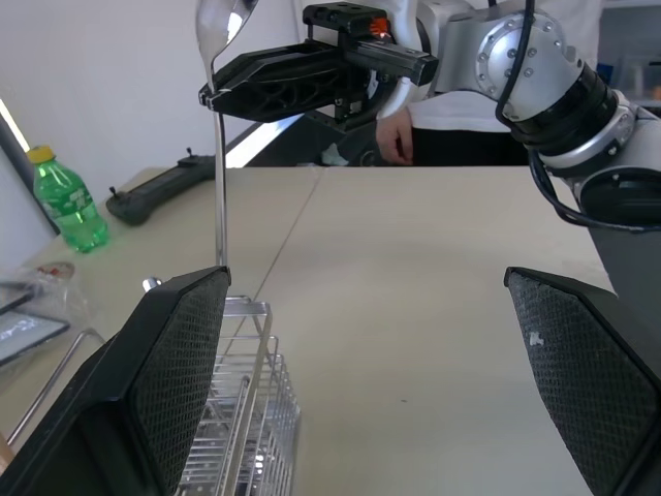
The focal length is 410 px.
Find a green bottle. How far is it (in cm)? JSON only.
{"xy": [68, 202], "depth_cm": 56.6}
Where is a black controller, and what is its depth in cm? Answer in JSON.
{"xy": [165, 190], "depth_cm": 69.2}
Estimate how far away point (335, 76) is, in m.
0.226
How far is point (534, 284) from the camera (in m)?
0.087
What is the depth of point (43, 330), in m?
0.432
